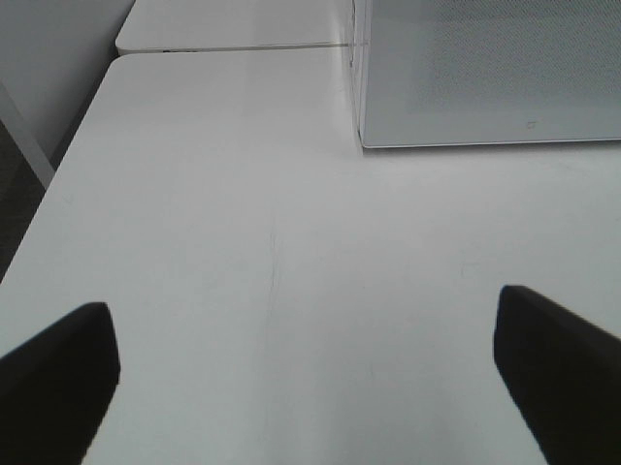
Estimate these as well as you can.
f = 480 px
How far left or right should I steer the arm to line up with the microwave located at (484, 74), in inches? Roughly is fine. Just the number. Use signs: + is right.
7

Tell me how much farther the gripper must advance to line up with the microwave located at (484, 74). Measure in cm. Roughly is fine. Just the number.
37

